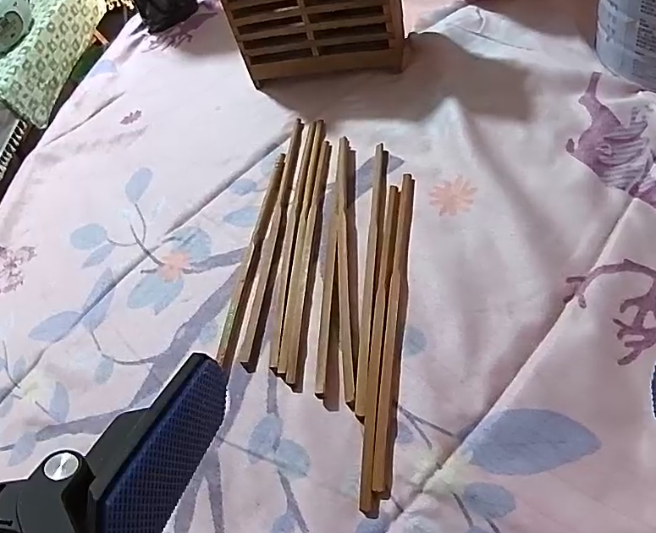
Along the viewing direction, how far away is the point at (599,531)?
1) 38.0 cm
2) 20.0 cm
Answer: 2)
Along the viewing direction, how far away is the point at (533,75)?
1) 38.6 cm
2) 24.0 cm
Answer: 1)
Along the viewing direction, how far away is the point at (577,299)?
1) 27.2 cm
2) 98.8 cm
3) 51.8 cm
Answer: 1)
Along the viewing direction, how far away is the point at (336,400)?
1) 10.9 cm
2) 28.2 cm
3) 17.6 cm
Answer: 2)
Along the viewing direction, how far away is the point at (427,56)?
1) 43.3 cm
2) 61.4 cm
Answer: 1)
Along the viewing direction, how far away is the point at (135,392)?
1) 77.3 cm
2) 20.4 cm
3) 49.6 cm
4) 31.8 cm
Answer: 4)
